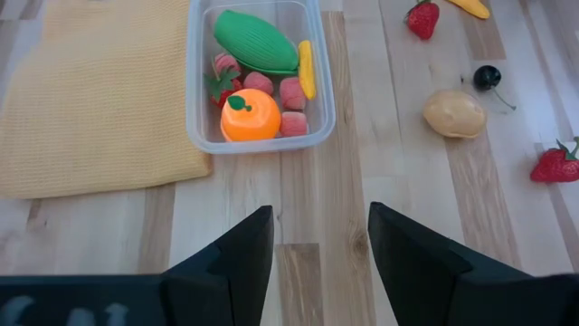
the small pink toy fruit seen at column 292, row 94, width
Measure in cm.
2 centimetres.
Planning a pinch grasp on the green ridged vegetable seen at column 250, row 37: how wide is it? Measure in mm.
45 millimetres.
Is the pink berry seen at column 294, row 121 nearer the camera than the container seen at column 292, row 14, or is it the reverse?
The pink berry.
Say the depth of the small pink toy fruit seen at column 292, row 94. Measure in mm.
280 millimetres.
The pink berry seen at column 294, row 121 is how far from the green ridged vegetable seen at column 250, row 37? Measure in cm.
9 centimetres.
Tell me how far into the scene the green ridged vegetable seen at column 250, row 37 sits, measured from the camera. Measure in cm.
28 centimetres.
